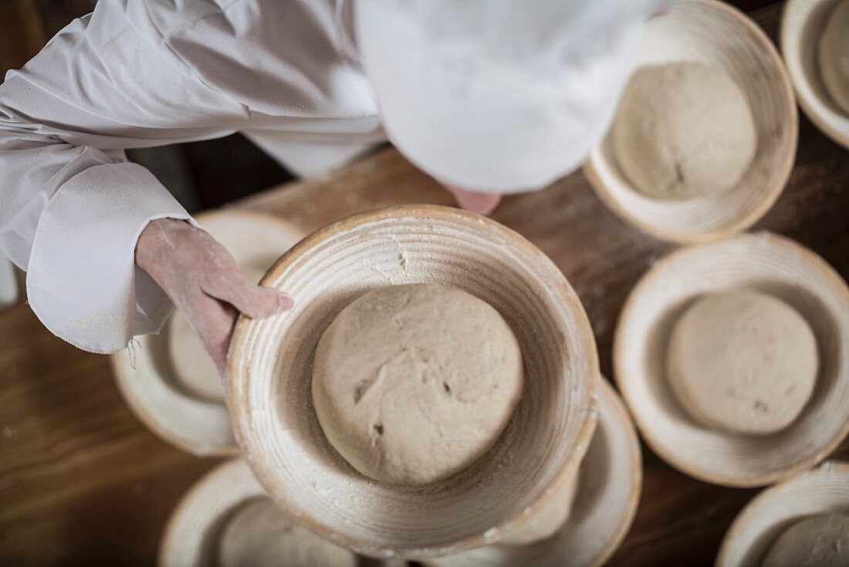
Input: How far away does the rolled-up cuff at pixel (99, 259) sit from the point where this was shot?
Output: ~506 mm
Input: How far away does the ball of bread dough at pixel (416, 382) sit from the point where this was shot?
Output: ~470 mm
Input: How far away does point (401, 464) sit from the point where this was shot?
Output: ~462 mm
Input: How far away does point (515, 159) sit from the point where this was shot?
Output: ~376 mm
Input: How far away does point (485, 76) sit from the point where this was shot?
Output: ~356 mm
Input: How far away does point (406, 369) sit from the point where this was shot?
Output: ~471 mm
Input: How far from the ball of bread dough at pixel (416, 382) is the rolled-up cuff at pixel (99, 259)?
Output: ~248 mm
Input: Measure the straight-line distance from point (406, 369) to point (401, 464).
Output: ~63 mm
